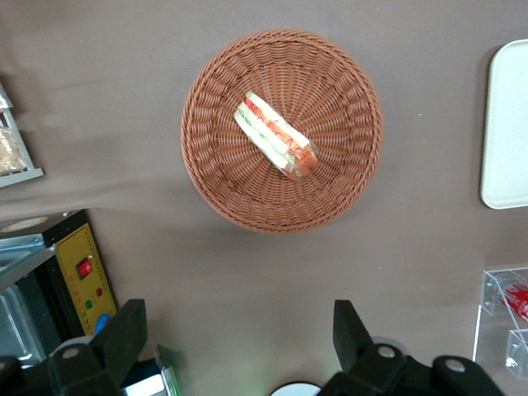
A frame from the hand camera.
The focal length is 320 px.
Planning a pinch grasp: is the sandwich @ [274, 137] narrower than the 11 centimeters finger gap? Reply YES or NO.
YES

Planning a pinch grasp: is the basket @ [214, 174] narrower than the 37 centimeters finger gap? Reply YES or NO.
YES

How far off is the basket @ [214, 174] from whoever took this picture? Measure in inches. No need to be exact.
approximately 20 inches

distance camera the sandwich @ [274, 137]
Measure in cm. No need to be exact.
approximately 41 centimeters

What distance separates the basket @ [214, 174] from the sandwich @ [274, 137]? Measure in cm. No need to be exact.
approximately 14 centimeters

